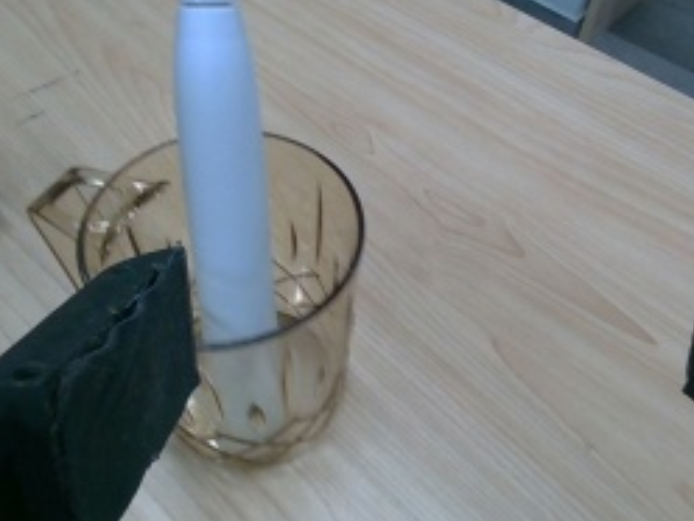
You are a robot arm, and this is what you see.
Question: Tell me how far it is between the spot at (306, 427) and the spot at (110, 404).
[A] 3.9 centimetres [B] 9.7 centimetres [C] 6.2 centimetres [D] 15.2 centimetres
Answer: [D] 15.2 centimetres

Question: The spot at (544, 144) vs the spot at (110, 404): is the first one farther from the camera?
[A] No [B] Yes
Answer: [B] Yes

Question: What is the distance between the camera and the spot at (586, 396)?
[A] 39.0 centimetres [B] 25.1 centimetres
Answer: [B] 25.1 centimetres

